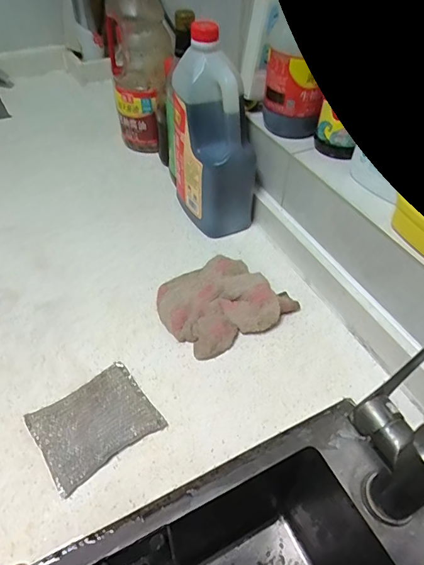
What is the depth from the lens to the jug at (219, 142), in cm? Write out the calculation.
Opposite edges: (209, 20), (217, 238)
True span parallel to the image plane ≈ 29.7 cm
Span in pixels = √((217 - 209)² + (238 - 20)²) = 218 px
Focal length ≈ 410 px
Distance = focal length × true span / span in pixels = 410 × 29.7 / 218 = 55.9 cm
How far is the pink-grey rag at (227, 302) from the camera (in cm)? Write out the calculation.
Opposite edges: (168, 331), (267, 279)
True span parallel to the image plane ≈ 14.0 cm
Span in pixels = √((267 - 168)² + (331 - 279)²) = 112 px
Distance = focal length × true span / span in pixels = 410 × 14.0 / 112 = 51.2 cm
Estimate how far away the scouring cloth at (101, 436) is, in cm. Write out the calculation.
Opposite edges: (45, 462), (142, 391)
True span parallel to the image plane ≈ 12.0 cm
Span in pixels = √((142 - 45)² + (462 - 391)²) = 120 px
Distance = focal length × true span / span in pixels = 410 × 12.0 / 120 = 41.0 cm
